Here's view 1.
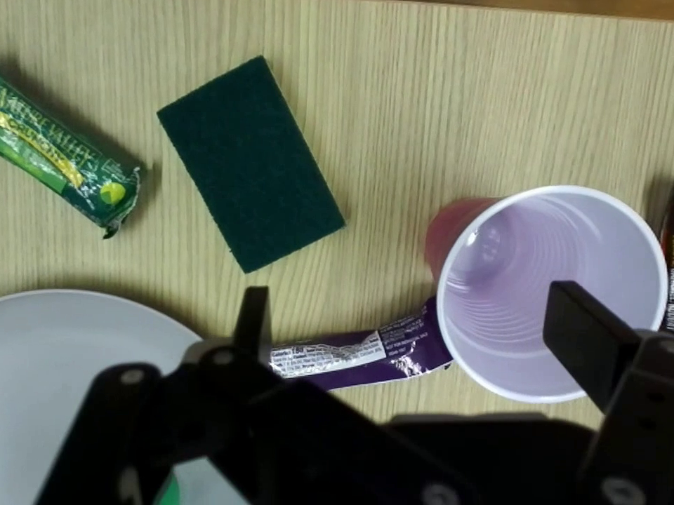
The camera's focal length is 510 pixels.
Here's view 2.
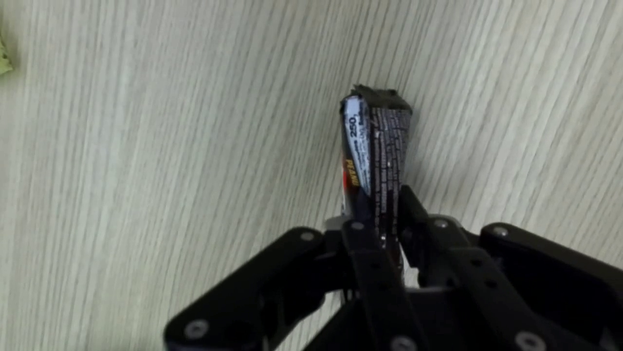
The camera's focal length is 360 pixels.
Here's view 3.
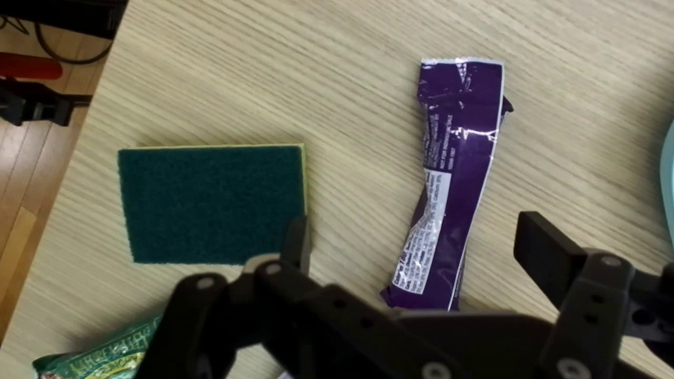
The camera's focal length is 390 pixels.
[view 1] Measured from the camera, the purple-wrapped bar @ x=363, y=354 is 31.5 centimeters away.
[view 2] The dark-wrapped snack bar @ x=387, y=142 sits 14.6 centimeters from the camera.
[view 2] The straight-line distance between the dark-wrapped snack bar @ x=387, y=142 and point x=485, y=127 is 6.5 centimeters.
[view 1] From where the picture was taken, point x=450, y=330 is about 23.3 centimeters away.
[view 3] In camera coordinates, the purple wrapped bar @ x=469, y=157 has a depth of 18.7 centimeters.
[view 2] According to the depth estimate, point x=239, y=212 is 19.8 centimeters from the camera.
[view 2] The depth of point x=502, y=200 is 18.4 centimeters.
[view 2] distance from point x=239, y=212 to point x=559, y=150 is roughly 16.8 centimeters
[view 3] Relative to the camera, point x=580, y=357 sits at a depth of 7.4 centimeters.
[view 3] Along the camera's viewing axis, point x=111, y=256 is 25.8 centimeters out.
